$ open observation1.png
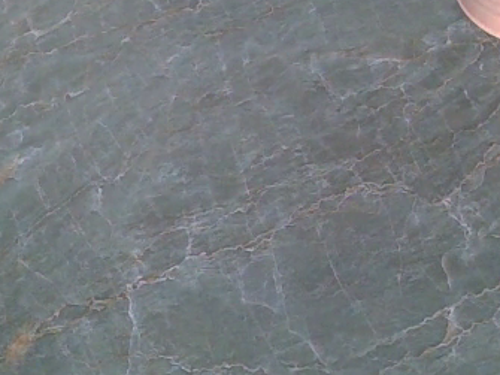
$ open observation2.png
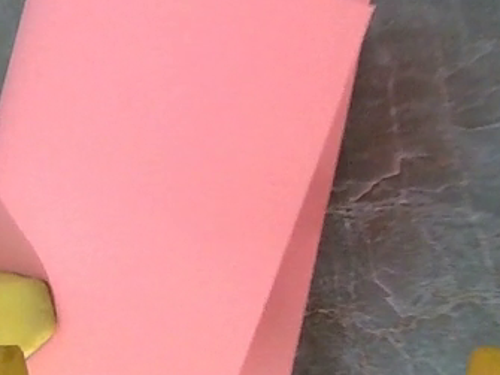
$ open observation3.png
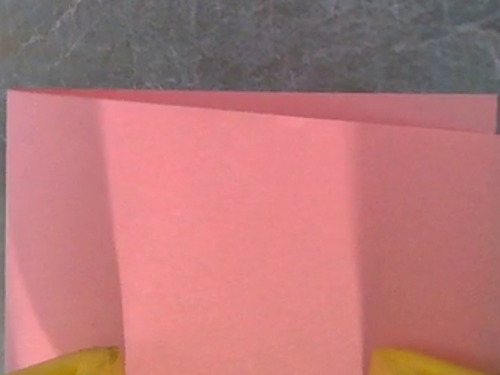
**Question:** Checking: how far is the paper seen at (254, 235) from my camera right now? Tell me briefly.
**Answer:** That's 10.3 cm.

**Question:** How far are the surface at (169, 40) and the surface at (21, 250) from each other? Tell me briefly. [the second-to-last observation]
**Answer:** Somewhere around 6.7 cm.

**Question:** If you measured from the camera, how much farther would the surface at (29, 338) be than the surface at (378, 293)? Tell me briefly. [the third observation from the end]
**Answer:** by 4.7 cm

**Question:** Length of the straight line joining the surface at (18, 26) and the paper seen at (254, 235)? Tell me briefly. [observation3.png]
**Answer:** roughly 15.5 cm

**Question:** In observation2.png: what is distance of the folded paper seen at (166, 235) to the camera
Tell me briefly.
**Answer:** Depth: 13.9 cm.

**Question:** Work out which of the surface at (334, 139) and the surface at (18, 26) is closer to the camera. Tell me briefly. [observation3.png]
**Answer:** The surface at (334, 139), by the look of it.

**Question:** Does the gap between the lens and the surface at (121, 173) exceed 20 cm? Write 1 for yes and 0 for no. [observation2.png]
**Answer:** 0

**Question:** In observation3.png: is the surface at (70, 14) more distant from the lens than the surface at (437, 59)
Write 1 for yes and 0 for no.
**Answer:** 1

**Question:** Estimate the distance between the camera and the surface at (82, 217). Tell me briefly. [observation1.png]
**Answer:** 29.9 cm or so.

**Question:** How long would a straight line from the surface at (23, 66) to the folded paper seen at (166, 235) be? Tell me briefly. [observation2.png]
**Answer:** approx 5.8 cm

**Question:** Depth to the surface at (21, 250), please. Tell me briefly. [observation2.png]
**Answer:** Depth: 15.2 cm.

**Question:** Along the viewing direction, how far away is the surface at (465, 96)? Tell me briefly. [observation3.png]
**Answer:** 8.7 cm or so.

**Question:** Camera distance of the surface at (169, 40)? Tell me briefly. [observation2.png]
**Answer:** Estimated at 13.3 cm.

